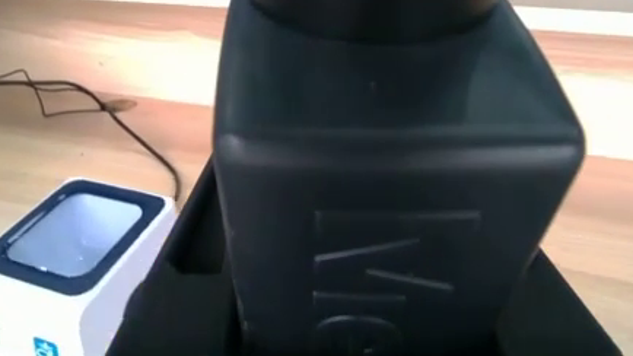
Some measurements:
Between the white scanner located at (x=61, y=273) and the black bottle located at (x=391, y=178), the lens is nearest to the black bottle.
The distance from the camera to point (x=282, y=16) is 5.5 cm.
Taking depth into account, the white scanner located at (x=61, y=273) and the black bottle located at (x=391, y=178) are 28.7 cm apart.
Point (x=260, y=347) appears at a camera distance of 7.2 cm.
